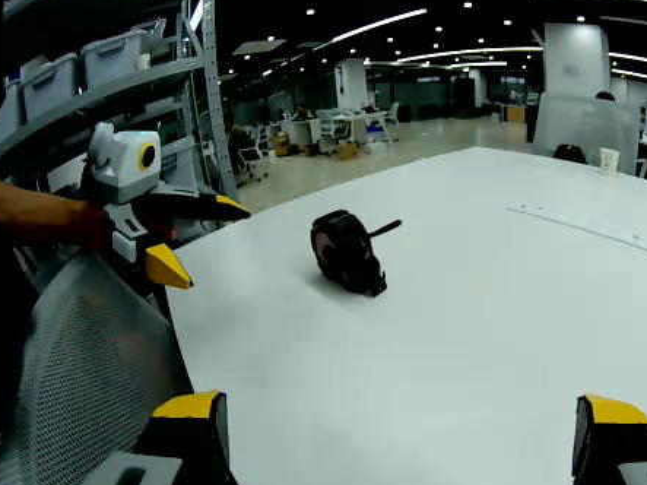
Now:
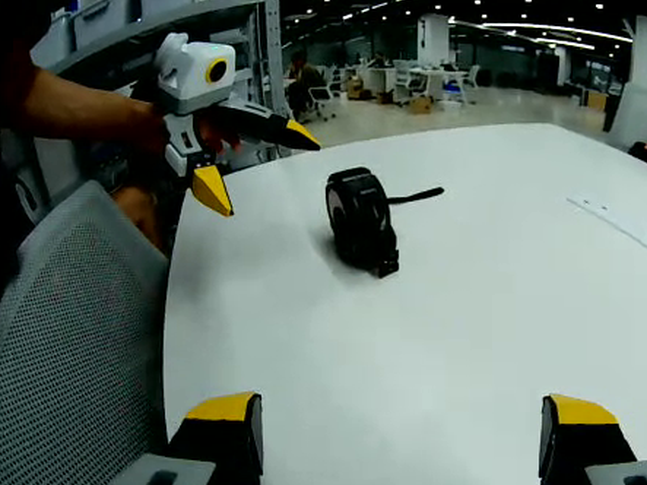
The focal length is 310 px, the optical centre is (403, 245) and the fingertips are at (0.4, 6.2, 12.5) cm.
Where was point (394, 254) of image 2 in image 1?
[381, 276]
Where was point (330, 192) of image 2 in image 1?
[317, 234]
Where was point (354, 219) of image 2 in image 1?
[344, 253]
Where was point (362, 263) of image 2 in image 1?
[356, 288]
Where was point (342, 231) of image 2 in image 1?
[333, 265]
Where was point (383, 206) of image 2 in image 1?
[366, 238]
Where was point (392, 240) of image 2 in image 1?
[376, 265]
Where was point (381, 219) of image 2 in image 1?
[366, 249]
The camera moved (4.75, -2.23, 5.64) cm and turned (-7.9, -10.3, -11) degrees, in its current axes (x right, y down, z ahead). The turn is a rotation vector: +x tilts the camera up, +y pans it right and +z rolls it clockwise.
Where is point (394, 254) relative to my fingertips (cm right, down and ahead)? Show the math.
Same point in image 1: (381, 276)
Lens distortion: small
Corrected for the turn = (381, 276) rotated by (7.9, 10.3, 11) degrees = (435, 234)
Shift in x = 435 - 394 = 41 px
Pixels from centre = 435 - 403 = 32 px
Depth = (focal length * move right - pixels from centre * move ahead) / shift = (310 * 4.75 - 32 * 5.64) / 41 = (1472.5 - 180.48) / 41 = 1292.02 / 41 = 31.5 cm
Right of the camera = (x - centre x) * depth / focal length = (394 - 403) * 31.5 / 310 = -0.9 cm
Down from the camera = (y - centre y) * depth / focal length = (254 - 245) * 31.5 / 310 = 0.9 cm
Offset = (right, down, depth) - fingertips = (-0.9, 0.9, 31.5) - (0.4, 6.2, 12.5) = (-1.3, -5.3, 19.0) cm
Between the fingers? no
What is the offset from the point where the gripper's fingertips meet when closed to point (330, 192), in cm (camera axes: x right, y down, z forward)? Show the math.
Same point in image 1: (317, 234)
Lens distortion: small
Corrected for the turn = (317, 234) rotated by (7.9, 10.3, 11) degrees = (381, 181)
Shift in x = 381 - 330 = 51 px
Pixels from centre = 381 - 403 = -22 px
Depth = (focal length * move right - pixels from centre * move ahead) / shift = (310 * 4.75 - (-22) * 5.64) / 51 = (1472.5 - (-124.08)) / 51 = 1596.58 / 51 = 31.3 cm
Right of the camera ~ -7.5 cm
Down from the camera ~ -5.6 cm
Offset = (right, down, depth) - fingertips = (-7.5, -5.6, 31.3) - (0.4, 6.2, 12.5) = (-7.9, -11.8, 18.8) cm
Between the fingers? no
